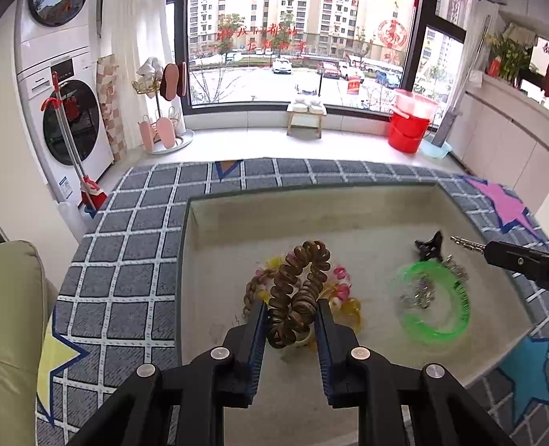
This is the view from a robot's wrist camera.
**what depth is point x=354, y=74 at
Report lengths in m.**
Point x=354, y=74 sits about 1.598 m away.

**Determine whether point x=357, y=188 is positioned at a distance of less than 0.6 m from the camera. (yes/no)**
Yes

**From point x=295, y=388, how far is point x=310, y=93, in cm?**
approx 195.6 cm

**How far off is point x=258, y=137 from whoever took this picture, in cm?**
Around 166.7 cm.

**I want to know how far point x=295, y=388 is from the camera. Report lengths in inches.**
Depth: 5.1 in.

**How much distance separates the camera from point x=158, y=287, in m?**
0.186 m.

